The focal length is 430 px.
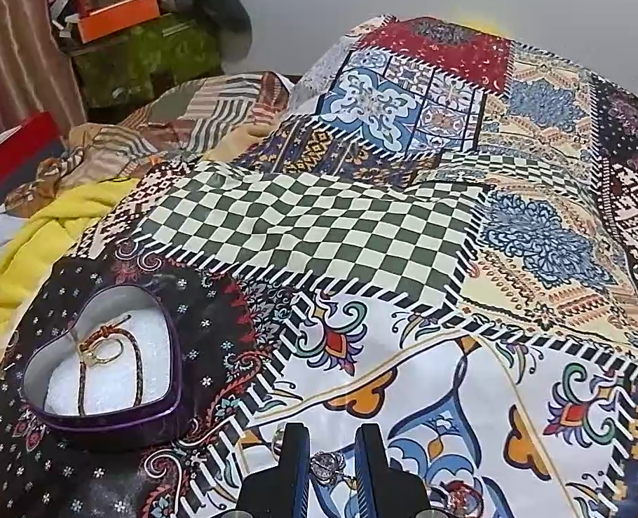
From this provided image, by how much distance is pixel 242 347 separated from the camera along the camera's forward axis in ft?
0.823

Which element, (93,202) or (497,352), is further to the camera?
(93,202)

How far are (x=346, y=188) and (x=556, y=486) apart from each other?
0.868 ft

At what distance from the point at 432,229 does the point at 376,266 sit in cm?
5.6

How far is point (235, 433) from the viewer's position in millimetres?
208

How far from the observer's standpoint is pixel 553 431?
18.7 centimetres

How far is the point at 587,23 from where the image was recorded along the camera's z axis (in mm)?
1011

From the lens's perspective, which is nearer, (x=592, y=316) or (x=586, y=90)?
(x=592, y=316)

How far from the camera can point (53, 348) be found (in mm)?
222

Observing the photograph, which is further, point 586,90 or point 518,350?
point 586,90

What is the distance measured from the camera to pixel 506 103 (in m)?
0.580

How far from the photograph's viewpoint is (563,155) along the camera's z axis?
0.504m

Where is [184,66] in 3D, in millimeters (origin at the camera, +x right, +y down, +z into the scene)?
(-502, -745, 1480)

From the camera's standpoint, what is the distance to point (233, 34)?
1613 mm

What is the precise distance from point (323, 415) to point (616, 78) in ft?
4.762

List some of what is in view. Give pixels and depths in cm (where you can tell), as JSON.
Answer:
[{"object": "clear stone", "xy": [324, 466]}, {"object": "tin", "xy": [107, 359], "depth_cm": 22.2}]

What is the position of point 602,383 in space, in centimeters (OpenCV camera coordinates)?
(15.6, 6.2, 19.4)

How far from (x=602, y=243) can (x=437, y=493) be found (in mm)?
307
